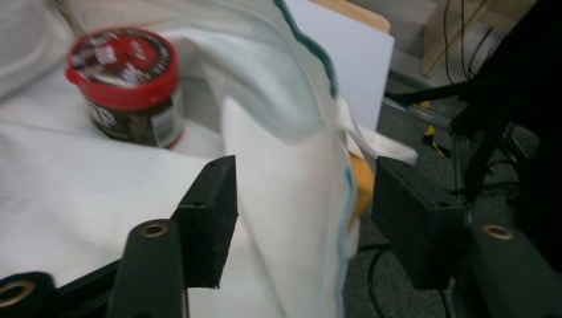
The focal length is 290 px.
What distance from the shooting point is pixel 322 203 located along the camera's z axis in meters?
0.185

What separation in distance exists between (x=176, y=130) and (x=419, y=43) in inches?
71.25

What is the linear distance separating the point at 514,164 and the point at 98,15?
148.3 cm

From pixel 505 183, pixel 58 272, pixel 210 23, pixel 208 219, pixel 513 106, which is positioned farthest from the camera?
pixel 505 183

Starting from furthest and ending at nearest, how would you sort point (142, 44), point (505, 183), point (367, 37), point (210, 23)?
point (505, 183), point (367, 37), point (210, 23), point (142, 44)

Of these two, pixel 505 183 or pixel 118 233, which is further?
pixel 505 183

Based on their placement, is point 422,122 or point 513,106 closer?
point 513,106

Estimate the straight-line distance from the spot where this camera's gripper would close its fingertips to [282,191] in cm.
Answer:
8.0

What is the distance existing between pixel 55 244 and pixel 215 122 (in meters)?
0.145

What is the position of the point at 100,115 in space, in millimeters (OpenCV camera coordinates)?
(-118, -28, 188)

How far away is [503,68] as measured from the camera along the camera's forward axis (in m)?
1.056

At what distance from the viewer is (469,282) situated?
6.2cm

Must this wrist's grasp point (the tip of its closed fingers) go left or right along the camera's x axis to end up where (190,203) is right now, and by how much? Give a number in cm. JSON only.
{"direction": "left", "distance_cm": 3.1}

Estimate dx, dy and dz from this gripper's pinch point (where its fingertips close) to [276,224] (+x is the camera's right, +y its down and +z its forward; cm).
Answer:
(-1.1, 3.5, 6.7)

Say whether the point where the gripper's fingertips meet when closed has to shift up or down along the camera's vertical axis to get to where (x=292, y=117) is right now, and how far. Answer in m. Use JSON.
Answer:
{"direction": "up", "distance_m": 0.036}

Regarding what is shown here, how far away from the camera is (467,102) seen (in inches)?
50.64

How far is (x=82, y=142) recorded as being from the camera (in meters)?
0.181

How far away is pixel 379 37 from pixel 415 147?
0.872 m

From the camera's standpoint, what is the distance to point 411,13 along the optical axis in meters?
1.855

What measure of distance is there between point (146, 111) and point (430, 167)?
116.4 centimetres

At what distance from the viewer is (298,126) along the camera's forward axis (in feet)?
0.684

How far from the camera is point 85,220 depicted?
164 mm

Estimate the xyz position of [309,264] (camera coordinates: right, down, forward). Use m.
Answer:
(0.017, 0.062, 0.168)

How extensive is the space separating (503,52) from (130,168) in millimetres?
1292

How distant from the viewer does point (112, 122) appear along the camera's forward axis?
19.0cm

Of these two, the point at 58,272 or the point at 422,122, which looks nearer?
the point at 58,272

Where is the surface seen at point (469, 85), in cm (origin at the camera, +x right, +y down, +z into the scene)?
(73.7, -28.4, 111.2)
